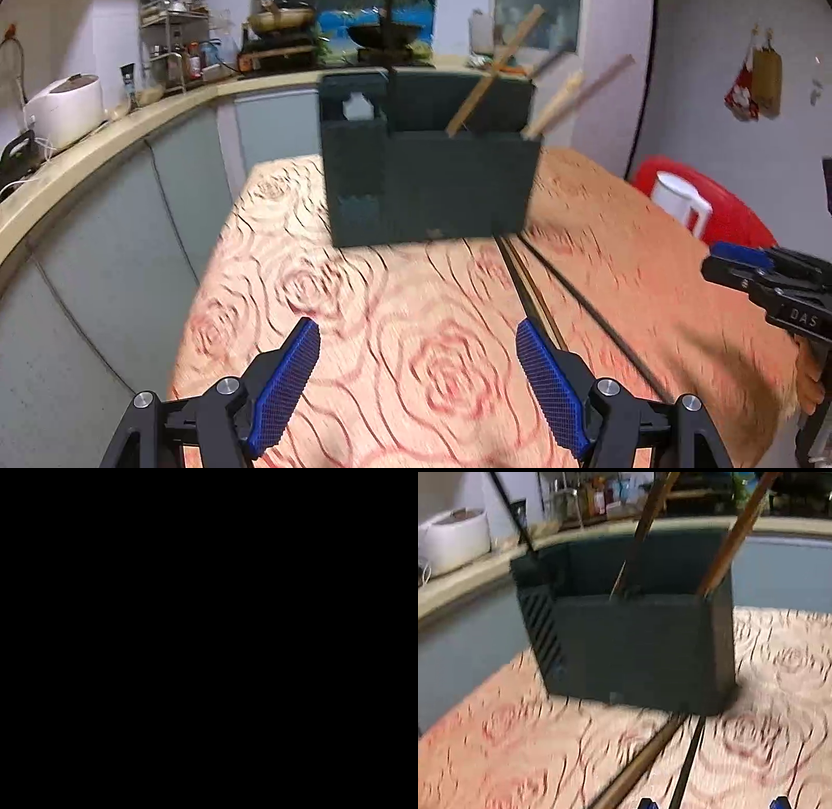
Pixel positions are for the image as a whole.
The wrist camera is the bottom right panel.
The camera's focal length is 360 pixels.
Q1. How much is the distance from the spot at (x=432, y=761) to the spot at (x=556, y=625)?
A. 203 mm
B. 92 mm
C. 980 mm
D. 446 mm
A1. A

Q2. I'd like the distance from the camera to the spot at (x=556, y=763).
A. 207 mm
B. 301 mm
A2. B

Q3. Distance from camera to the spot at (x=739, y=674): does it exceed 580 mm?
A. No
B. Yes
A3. A

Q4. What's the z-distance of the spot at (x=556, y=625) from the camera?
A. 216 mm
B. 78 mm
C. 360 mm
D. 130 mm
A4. C

